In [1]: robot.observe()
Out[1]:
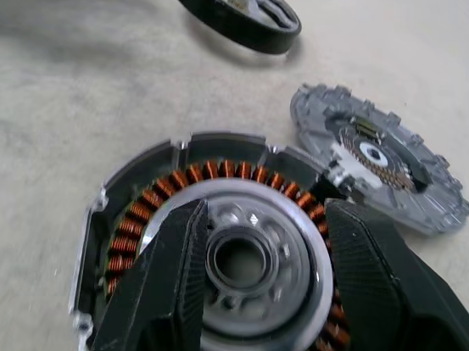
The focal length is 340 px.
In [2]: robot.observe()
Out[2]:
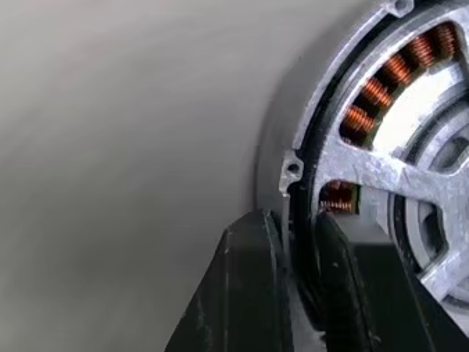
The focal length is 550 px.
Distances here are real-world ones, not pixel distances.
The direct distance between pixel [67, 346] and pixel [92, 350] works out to 0.5 cm.
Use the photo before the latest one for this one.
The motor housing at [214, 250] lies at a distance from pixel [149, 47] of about 13.1 cm.
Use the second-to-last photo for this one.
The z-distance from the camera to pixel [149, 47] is 18.3 cm.
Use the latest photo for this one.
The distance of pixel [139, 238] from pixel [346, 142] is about 4.2 cm.
